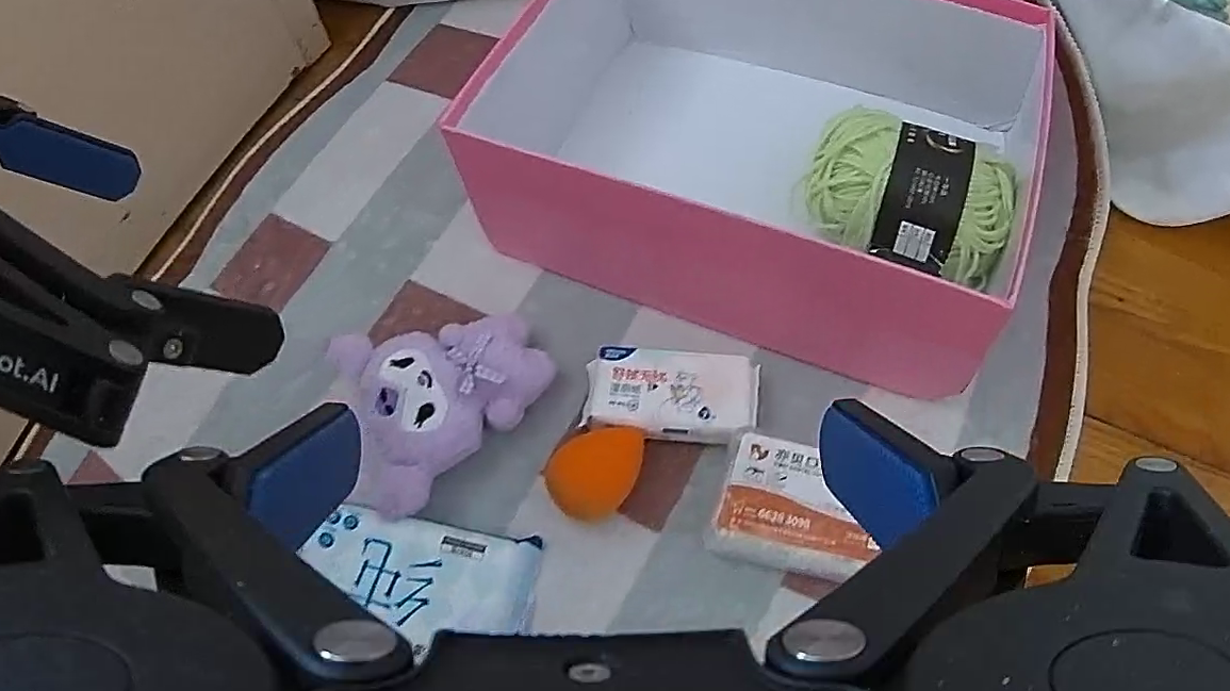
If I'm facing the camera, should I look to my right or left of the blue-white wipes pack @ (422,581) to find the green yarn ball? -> Left.
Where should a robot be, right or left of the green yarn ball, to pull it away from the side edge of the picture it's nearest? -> Left.
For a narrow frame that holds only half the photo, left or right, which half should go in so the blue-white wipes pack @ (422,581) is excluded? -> Right.
